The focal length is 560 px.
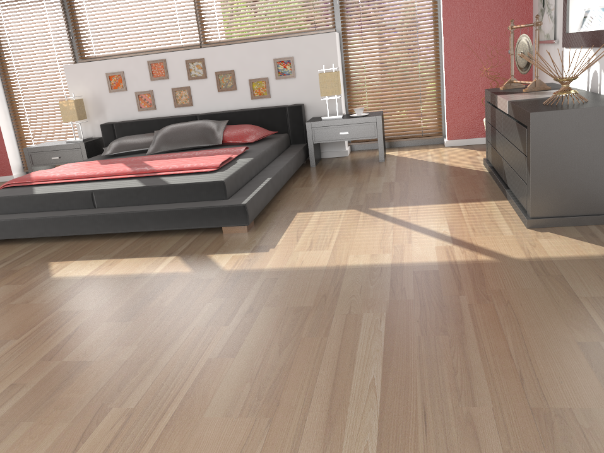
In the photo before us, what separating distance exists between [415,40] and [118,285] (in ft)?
13.0

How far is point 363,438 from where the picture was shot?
1.50 metres

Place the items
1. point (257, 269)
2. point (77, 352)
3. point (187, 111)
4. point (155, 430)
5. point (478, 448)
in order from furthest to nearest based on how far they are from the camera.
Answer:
point (187, 111) > point (257, 269) > point (77, 352) > point (155, 430) > point (478, 448)

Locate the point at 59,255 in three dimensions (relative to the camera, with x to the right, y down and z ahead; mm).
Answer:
(-1482, 179, 3427)

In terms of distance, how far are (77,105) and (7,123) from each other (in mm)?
1320

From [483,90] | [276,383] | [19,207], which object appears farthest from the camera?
[483,90]

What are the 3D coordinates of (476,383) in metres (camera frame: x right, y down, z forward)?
(0.52, 0.47, 1.68)

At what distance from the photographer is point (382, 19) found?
18.2 ft

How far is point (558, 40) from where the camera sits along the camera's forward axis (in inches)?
169

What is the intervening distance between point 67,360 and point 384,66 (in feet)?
14.5

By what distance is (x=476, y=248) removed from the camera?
2.77 m

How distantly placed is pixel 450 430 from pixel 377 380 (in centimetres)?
31

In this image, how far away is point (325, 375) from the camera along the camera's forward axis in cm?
182

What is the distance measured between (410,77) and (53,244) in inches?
145

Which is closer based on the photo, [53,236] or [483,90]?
[53,236]

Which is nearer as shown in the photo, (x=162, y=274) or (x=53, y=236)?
(x=162, y=274)

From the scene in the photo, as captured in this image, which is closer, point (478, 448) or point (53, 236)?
point (478, 448)

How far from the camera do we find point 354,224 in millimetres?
3372

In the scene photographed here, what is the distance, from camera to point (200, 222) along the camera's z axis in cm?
347

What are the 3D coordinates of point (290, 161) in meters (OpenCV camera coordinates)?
(-0.10, -0.55, 4.70)

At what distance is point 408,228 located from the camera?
3.19m

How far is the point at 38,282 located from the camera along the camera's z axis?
2.99 m

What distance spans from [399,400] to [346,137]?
3.77 metres
